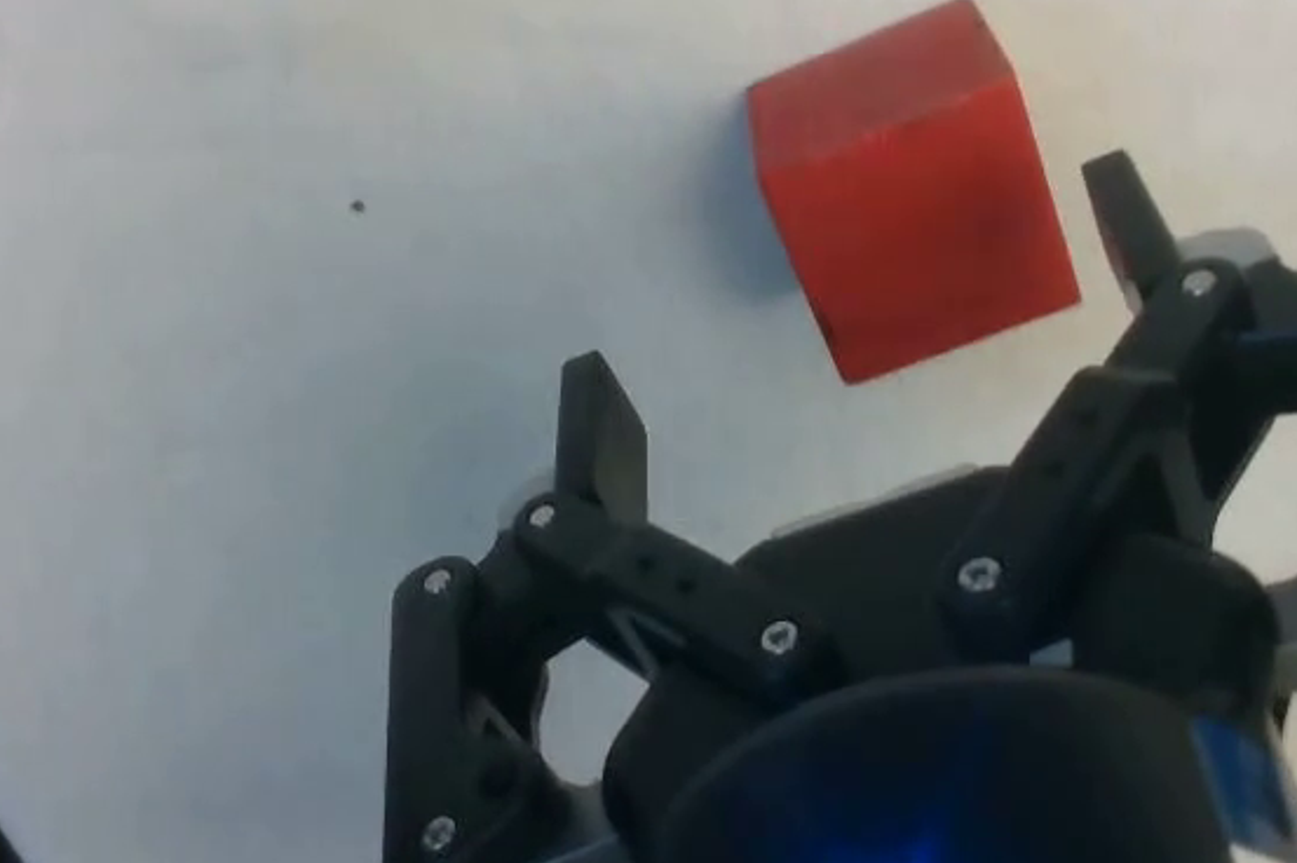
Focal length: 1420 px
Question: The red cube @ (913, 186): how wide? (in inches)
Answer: 1.9 inches

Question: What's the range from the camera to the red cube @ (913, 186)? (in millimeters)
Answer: 259 millimeters

